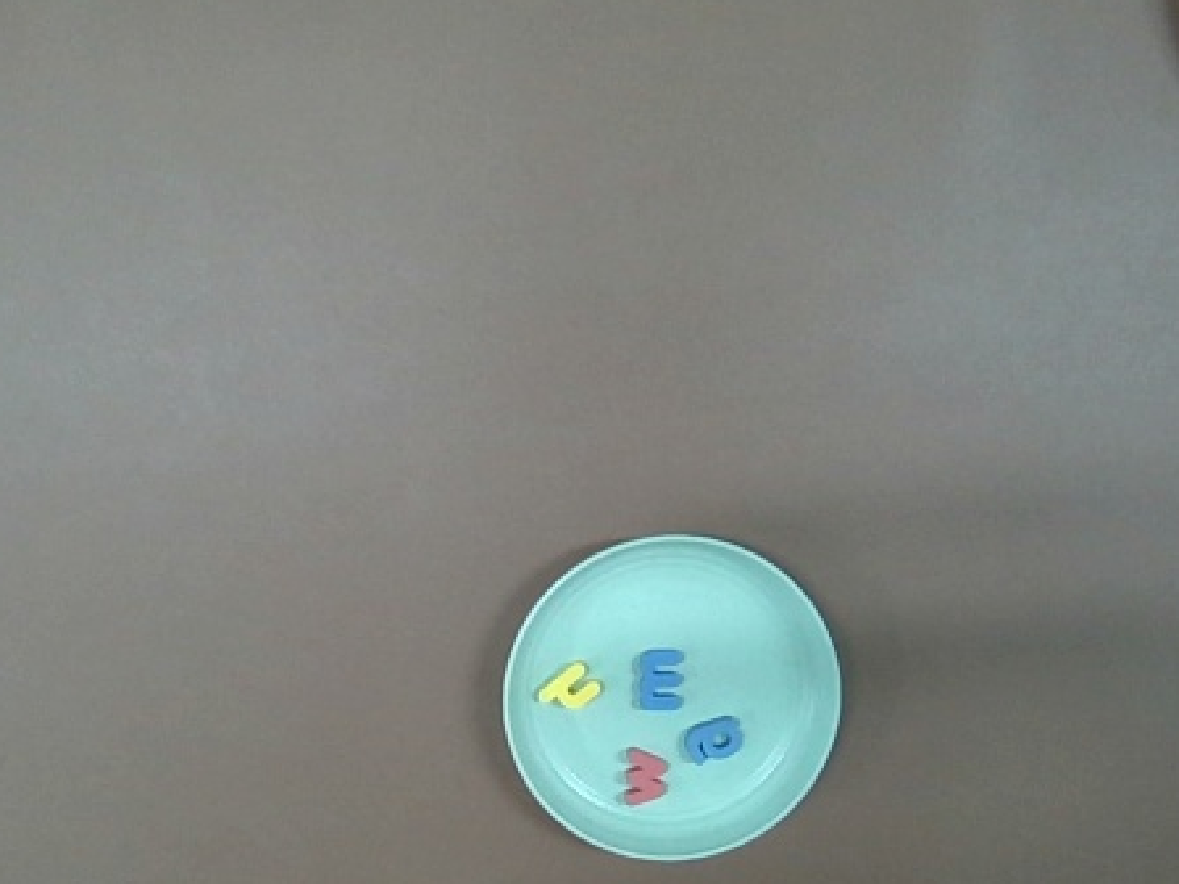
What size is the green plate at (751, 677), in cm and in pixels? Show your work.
True size ≈ 19.9 cm
Edge pixels: (503, 697), (840, 697)
Size in the image = 840 − 503 = 337 px
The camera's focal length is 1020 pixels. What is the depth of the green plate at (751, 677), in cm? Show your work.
Distance = focal length × true size ÷ size in the image = 1020 × 19.9 ÷ 337 = 60.2 cm
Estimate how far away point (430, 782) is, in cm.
63.8
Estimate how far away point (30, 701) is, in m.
0.631
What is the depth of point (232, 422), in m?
0.605
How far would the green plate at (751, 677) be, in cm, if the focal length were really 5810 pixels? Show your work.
Distance = focal length × true size ÷ size in the image = 5810 × 19.9 ÷ 337 = 343.1 cm
